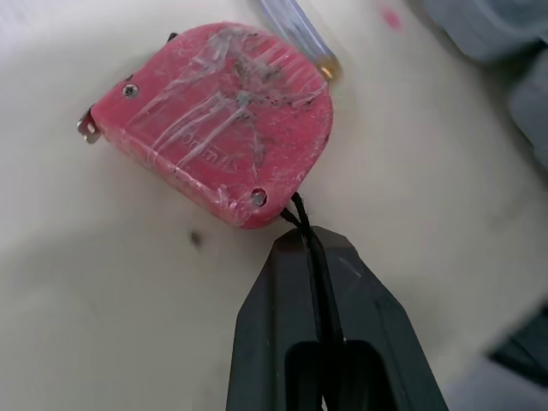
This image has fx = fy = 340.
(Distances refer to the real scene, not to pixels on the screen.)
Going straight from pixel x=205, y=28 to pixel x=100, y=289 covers 0.079 metres.
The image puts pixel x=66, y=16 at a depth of 0.112 metres.
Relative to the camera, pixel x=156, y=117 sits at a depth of 0.087 metres.
